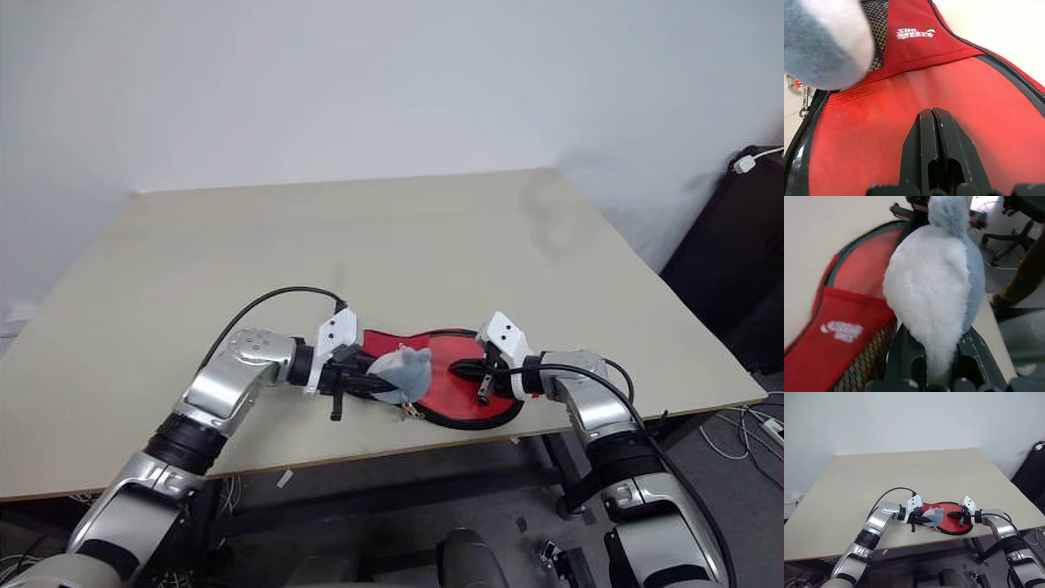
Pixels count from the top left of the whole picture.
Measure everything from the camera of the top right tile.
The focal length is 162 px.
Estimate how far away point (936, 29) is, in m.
0.139
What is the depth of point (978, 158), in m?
0.060
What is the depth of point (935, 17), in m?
0.153
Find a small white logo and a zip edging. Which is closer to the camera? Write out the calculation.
Small white logo: pixel (915, 33), depth: about 13.6 cm
Zip edging: pixel (1012, 75), depth: about 11.5 cm
Comparison: 11.5 < 13.6
Closer to the camera: zip edging
